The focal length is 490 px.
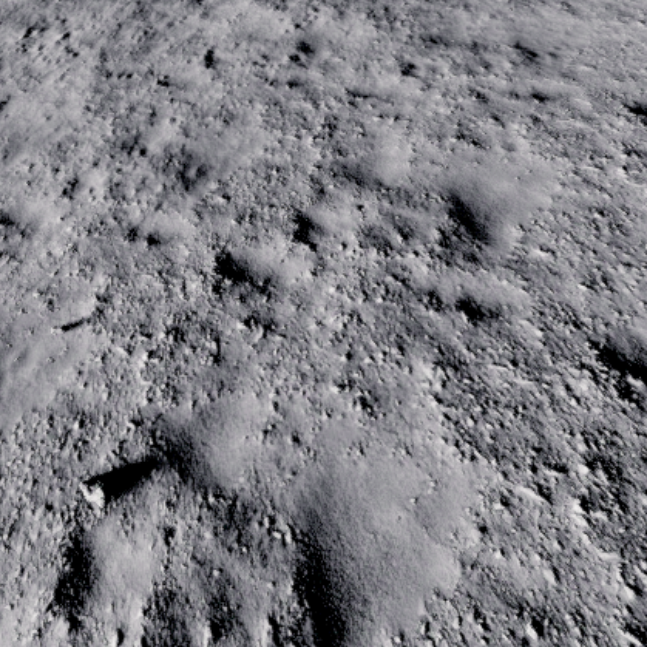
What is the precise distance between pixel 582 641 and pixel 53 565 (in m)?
3.84

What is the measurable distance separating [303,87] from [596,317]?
6.23 meters

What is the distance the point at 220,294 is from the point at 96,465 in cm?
212

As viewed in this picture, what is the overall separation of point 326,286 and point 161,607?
321 cm

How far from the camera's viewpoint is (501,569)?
3.52m

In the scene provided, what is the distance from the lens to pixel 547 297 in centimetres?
482

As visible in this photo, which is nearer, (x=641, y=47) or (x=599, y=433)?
(x=599, y=433)

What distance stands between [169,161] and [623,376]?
6670 millimetres

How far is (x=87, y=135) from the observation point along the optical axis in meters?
8.60

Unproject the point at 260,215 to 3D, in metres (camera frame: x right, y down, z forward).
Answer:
(-0.83, -1.43, 6.35)

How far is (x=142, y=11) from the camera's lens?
1239 cm

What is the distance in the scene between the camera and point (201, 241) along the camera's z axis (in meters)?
6.22

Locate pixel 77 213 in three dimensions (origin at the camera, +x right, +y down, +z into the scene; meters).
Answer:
(-3.59, -1.62, 7.09)

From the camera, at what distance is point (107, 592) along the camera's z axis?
3.86 m

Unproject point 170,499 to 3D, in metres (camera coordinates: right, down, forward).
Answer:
(-1.27, 1.45, 4.21)

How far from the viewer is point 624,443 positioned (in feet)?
12.7

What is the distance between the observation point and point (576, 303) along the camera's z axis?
4.72 meters

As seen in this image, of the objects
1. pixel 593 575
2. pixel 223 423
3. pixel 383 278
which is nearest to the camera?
pixel 593 575

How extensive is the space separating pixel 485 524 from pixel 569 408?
1207mm

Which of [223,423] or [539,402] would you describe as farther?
[223,423]

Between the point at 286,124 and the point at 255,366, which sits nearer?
the point at 255,366

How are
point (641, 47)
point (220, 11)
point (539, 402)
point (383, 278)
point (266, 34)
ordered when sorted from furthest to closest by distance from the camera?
point (220, 11) > point (266, 34) > point (641, 47) > point (383, 278) > point (539, 402)

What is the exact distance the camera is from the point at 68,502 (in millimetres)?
4355
